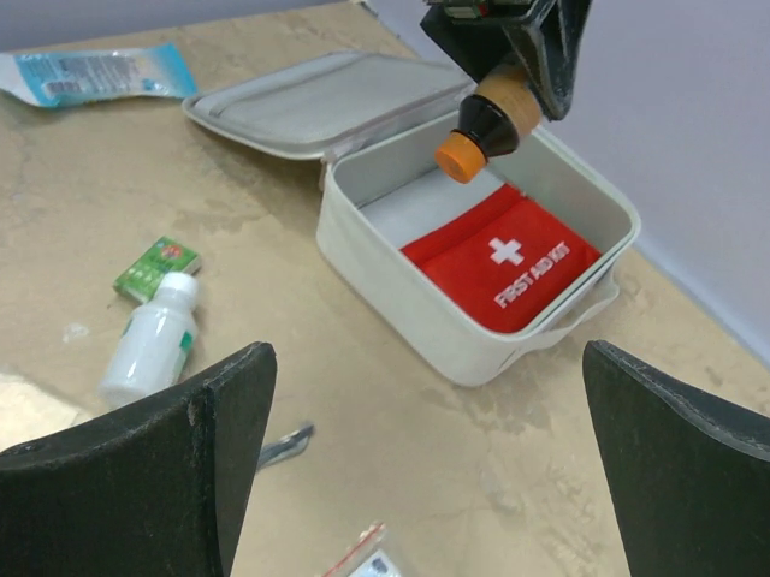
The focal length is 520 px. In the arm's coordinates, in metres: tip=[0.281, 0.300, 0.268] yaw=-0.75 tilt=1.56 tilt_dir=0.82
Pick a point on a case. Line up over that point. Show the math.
Case: at (355, 108)
Going straight down, the gripper lands at: (330, 549)
Error right in the image ≈ -0.032 m (as if seen from straight overhead; perspective puts the point's pixel right of the landing spot)
Error up in the image ≈ 0.345 m
Image right, in the arm's axes = (cos(yaw), sin(yaw)) = (cos(-0.75), sin(-0.75)) = (0.732, -0.682)
Image up, in the arm's axes = (-sin(yaw), cos(yaw)) = (0.682, 0.732)
Move = error right * image right + error up * image up = -0.032 * (0.732, -0.682) + 0.345 * (0.682, 0.732) = (0.212, 0.274) m
Goal = tip + move = (0.281, 0.300) + (0.212, 0.274) = (0.493, 0.574) m
Distance to move = sqrt(0.212^2 + 0.274^2) = 0.346 m
Lined up already (within 0.02 m)? 0.346 >= 0.02, so no
